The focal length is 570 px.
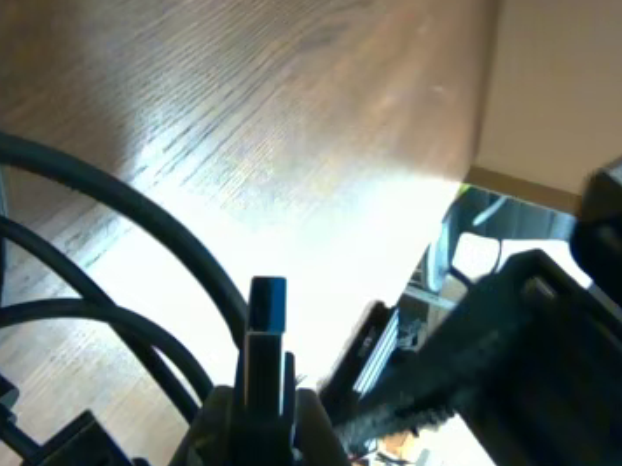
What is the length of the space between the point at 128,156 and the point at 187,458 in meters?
0.150

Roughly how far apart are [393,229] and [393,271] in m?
0.066

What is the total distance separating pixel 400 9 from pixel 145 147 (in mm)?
253

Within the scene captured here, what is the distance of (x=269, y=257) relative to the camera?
32.6cm

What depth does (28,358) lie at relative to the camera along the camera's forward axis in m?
0.186

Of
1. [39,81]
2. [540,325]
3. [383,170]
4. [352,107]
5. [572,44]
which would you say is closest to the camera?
[39,81]

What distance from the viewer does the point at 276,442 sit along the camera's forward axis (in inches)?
3.24

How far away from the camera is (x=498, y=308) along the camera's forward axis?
0.184m

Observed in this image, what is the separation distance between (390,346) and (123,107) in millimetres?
452

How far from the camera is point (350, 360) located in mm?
535

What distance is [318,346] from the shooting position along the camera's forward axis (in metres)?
0.452

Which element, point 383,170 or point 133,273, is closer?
point 133,273

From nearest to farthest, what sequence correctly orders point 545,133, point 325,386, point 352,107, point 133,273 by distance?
point 133,273 < point 352,107 < point 325,386 < point 545,133

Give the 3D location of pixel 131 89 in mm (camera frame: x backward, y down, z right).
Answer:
(-191, -49, -62)

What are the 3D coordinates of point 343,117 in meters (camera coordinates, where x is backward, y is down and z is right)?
(-0.358, -0.073, 0.020)

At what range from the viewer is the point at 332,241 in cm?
40.9

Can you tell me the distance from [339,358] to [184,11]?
0.372m

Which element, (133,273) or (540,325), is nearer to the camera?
(540,325)

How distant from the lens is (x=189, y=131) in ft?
0.740

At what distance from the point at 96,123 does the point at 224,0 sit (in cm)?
7.7

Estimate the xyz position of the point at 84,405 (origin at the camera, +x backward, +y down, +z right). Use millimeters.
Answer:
(-220, 68, -89)

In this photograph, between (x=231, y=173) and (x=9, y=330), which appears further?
(x=231, y=173)

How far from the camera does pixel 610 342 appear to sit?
0.575ft
